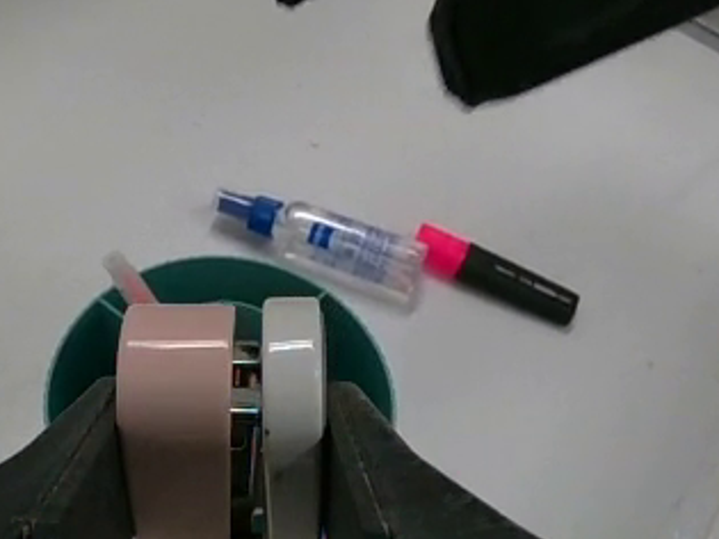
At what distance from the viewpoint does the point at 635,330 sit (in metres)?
0.557

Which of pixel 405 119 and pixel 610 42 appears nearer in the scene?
pixel 610 42

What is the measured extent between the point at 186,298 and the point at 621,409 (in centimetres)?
25.9

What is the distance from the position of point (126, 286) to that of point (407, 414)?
219 millimetres

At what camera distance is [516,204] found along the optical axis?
605 mm

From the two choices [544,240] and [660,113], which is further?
[660,113]

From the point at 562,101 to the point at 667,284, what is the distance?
0.553 feet

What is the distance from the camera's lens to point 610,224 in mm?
608

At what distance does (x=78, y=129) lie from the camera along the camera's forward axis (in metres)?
0.577

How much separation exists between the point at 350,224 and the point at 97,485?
42.6 cm

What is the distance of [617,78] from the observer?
0.706 m

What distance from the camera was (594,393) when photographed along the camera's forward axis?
52.2 centimetres

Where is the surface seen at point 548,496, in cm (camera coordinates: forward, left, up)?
(47.7, -9.9, -12.0)

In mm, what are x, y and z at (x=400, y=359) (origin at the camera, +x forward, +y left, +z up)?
(512, -22, -52)

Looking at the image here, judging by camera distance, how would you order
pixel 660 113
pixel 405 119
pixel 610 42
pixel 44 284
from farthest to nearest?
1. pixel 660 113
2. pixel 405 119
3. pixel 44 284
4. pixel 610 42

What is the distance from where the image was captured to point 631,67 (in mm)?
719

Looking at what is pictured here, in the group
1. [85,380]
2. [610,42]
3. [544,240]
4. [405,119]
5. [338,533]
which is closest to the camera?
[610,42]

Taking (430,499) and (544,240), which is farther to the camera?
(544,240)

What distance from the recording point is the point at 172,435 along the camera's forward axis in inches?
4.72

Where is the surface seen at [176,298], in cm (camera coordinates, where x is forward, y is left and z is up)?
(42.0, 8.7, -1.4)

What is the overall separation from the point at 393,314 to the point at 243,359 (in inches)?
16.15

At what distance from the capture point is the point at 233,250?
538mm

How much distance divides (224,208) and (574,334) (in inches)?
8.74
